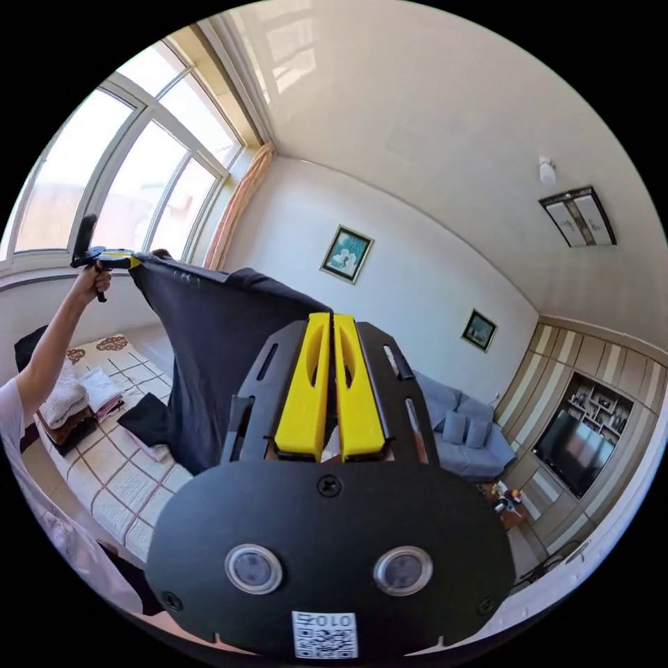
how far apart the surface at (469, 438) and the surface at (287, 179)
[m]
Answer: ~4.24 m
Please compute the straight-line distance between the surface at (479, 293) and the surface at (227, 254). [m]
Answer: Straight line: 3.56 m.
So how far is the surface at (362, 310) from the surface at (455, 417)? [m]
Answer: ~1.95 m
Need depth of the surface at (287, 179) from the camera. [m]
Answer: Somewhere near 2.01 m.
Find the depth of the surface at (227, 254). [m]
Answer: It's about 2.20 m away.
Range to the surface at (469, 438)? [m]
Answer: Looks like 2.10 m.
